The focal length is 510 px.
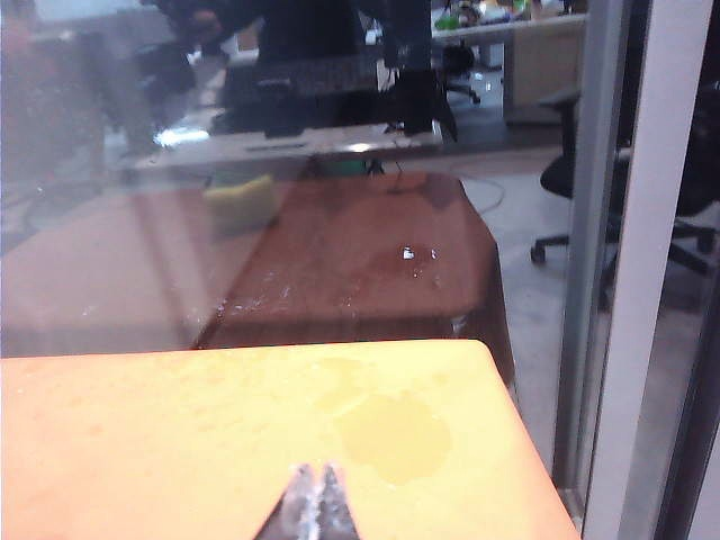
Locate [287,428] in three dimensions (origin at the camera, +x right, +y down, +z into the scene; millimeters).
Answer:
(-63, 128, 411)

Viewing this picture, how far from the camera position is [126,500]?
0.364 metres

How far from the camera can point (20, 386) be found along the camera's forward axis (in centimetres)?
49.6

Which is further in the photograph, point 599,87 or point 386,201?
point 386,201

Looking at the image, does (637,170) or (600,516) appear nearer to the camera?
(637,170)

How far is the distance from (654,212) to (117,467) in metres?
0.444

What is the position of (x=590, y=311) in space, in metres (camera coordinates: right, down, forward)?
(0.241, 0.046, 0.554)

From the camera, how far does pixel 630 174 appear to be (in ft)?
1.203

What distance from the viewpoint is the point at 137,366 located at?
1.665 ft

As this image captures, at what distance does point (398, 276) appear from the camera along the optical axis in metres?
0.628

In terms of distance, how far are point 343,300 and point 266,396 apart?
0.560 ft

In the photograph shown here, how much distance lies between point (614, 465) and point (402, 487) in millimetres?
261

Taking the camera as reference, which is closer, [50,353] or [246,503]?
[246,503]

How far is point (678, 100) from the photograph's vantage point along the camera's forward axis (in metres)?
0.333

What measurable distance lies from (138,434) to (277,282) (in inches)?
10.24

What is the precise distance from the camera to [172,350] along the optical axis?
0.542 meters

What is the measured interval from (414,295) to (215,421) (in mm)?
257

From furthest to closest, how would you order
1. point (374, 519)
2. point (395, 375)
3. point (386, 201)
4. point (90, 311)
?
point (386, 201) > point (90, 311) > point (395, 375) > point (374, 519)

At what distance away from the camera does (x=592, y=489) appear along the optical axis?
51.4 cm

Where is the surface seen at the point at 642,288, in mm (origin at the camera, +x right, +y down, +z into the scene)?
(219, 16, 408)

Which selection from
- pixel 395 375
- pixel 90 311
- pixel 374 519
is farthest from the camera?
pixel 90 311

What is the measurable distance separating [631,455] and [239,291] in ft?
1.503

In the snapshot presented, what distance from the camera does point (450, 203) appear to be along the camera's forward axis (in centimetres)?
83.1
